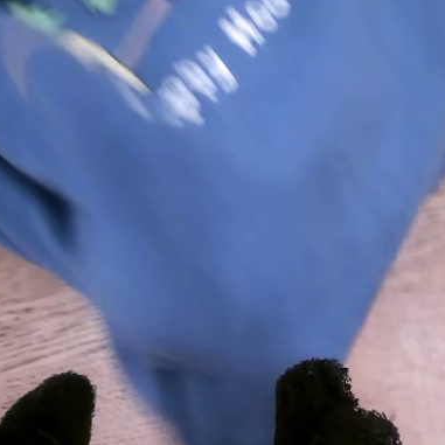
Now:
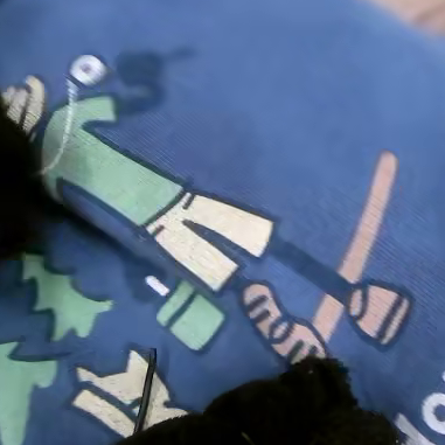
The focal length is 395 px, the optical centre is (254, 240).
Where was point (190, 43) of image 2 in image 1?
out of view
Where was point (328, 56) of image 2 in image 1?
out of view
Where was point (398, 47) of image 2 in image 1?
out of view
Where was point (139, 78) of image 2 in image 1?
out of view
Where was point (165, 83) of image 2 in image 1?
out of view
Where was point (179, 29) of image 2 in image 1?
out of view
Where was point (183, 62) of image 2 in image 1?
out of view
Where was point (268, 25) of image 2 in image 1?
out of view
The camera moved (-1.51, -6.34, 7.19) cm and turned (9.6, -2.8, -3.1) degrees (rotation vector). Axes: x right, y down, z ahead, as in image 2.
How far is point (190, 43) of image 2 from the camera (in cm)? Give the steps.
In image 1: out of view, so can't triangulate
Estimated depth: about 15.6 cm
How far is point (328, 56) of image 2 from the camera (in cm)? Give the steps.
In image 1: out of view, so can't triangulate
Estimated depth: about 15.4 cm
